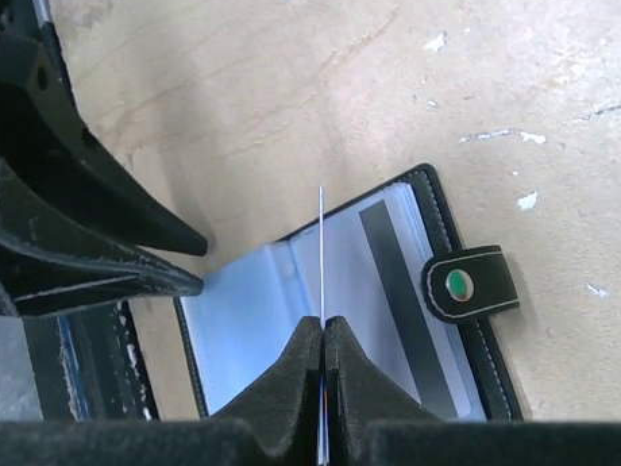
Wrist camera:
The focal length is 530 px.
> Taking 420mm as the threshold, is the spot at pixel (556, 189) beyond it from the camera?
no
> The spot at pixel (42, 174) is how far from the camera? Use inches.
8.1
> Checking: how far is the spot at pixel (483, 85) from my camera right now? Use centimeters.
19.3
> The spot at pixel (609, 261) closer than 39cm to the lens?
yes
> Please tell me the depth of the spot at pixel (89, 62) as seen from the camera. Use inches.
14.0
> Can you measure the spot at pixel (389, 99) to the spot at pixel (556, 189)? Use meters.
0.076
